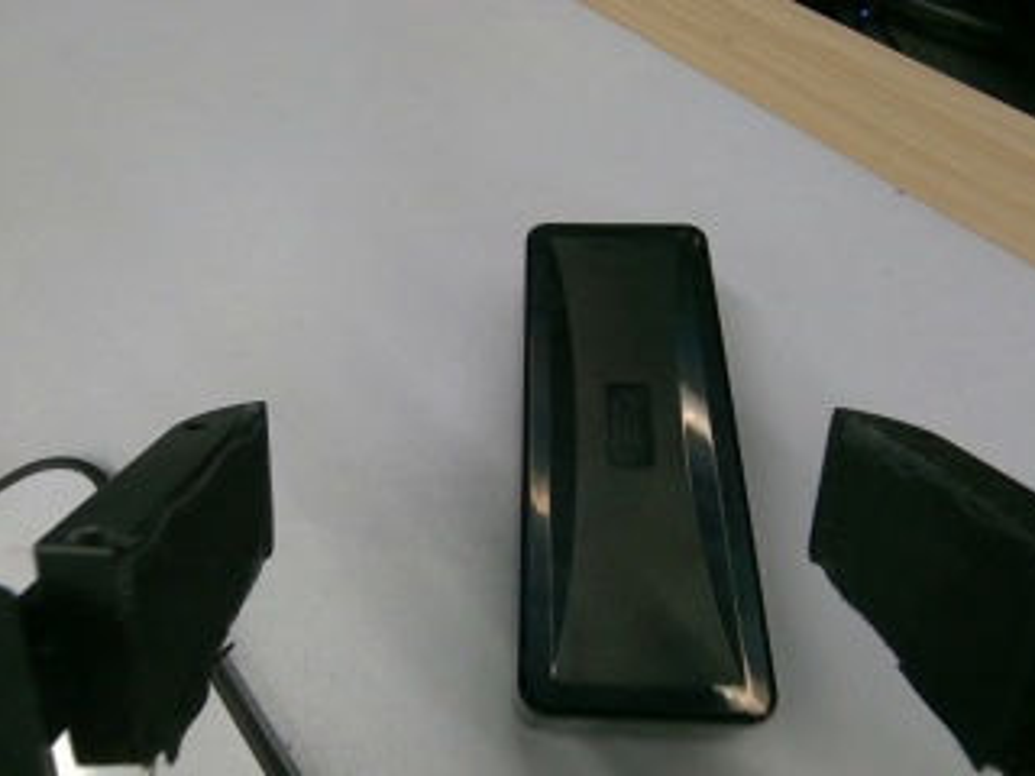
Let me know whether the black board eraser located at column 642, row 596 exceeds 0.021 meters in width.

yes

